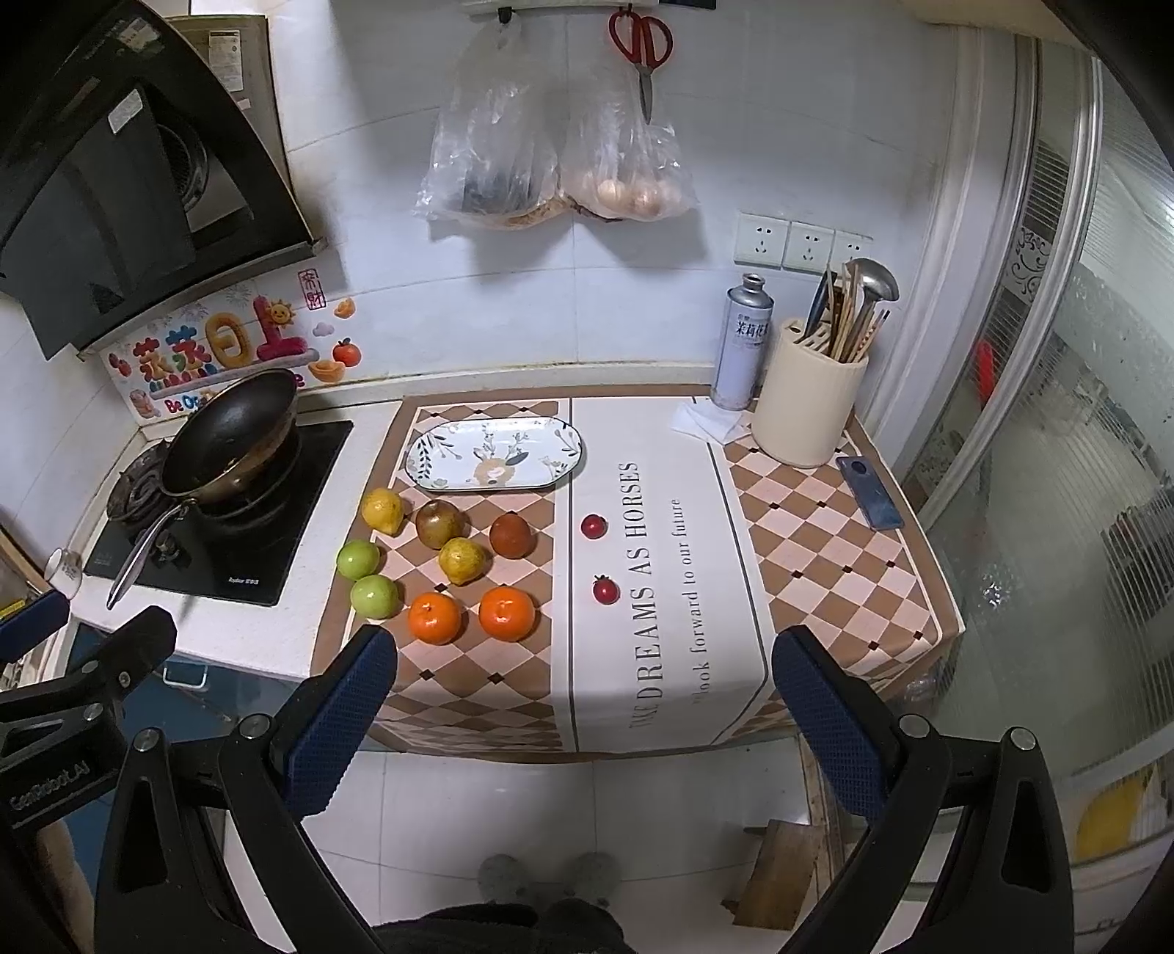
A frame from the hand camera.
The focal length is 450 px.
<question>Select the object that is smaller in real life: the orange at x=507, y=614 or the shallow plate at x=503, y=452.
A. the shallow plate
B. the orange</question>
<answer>B</answer>
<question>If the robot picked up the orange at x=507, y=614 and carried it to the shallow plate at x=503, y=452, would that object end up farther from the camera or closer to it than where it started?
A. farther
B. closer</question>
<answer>A</answer>
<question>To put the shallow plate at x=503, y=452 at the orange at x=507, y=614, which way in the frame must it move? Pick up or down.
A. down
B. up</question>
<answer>A</answer>
